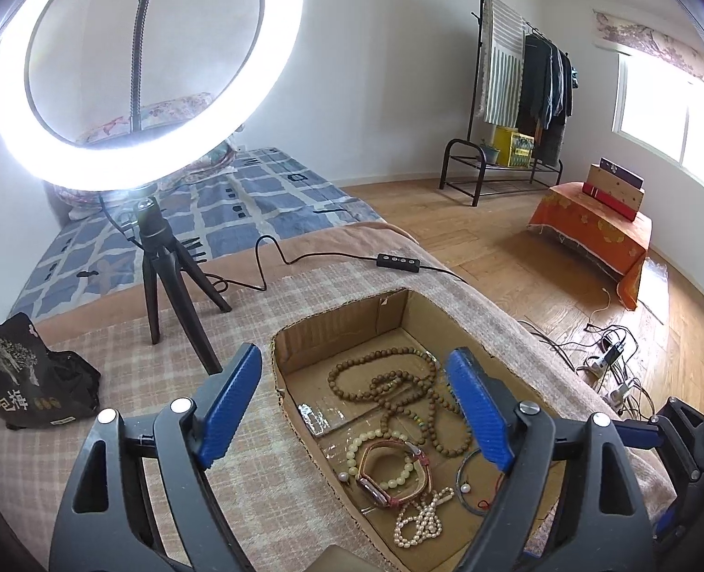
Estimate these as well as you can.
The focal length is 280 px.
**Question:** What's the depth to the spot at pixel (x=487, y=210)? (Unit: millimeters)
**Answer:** Approx. 1573 millimeters.

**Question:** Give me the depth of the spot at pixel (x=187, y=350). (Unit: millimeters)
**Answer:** Approx. 297 millimeters.

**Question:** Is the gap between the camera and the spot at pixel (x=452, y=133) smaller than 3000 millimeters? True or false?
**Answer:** True.

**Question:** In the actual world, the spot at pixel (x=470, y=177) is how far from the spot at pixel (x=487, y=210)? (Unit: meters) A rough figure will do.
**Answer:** Approx. 0.66 meters.

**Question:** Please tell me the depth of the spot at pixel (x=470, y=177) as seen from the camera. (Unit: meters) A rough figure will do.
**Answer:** Approx. 2.06 meters.

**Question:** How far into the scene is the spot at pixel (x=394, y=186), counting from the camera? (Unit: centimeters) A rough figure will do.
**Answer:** Approx. 179 centimeters.

